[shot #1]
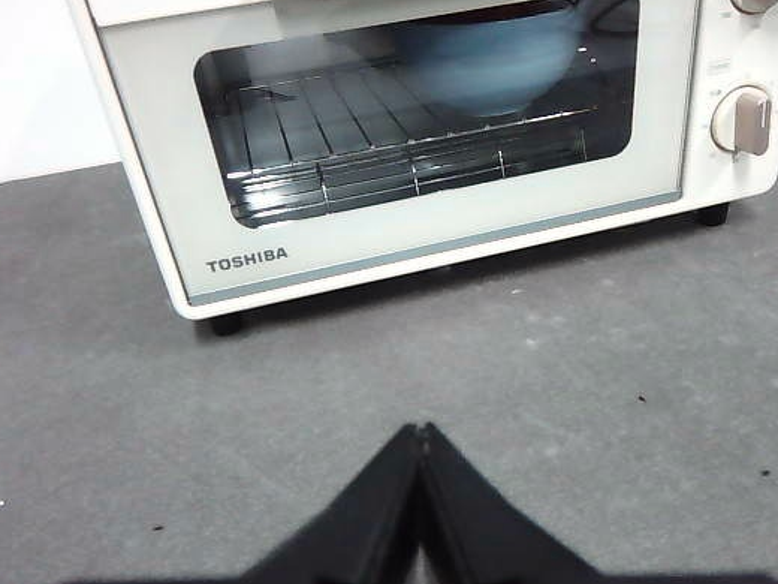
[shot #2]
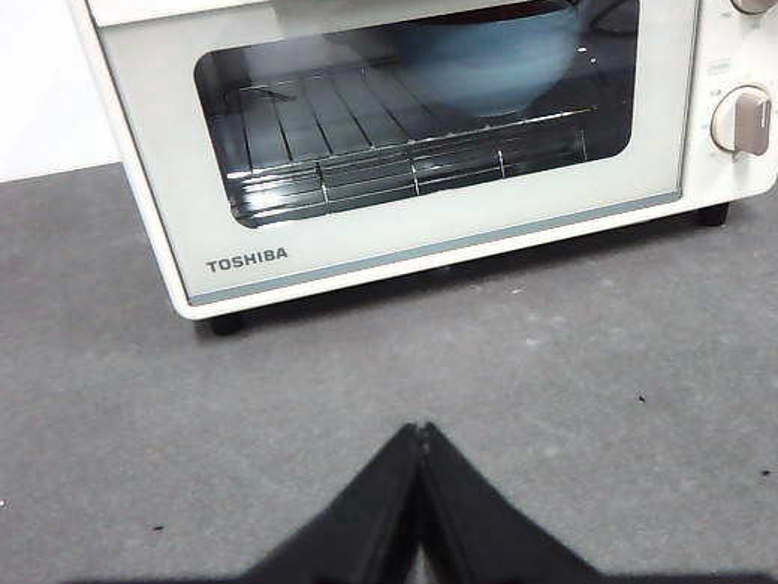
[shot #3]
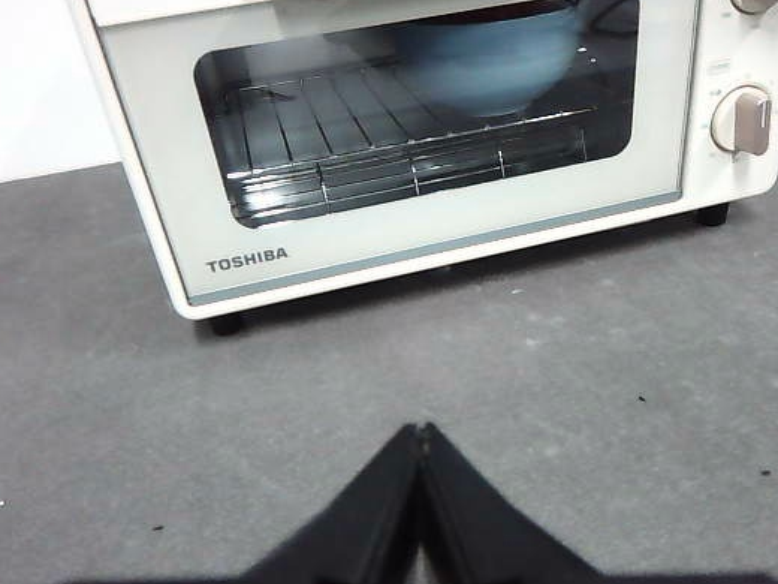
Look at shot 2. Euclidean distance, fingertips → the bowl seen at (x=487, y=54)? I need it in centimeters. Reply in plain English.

From the fingertips, the distance to the bowl seen at (x=487, y=54) comes to 27.1cm.

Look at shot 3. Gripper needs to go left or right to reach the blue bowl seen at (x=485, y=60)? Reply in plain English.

Relative to the end effector, the blue bowl seen at (x=485, y=60) falls on the right.

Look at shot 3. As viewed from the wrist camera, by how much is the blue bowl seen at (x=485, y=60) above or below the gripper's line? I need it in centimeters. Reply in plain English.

In the eye-in-hand camera, the up/down gap between the gripper's aim and the blue bowl seen at (x=485, y=60) is 6.8cm up.

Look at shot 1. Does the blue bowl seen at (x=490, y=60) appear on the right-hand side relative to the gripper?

Yes

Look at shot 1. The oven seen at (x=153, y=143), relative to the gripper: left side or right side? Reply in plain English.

For alignment with the oven seen at (x=153, y=143), the direction of travel is left.

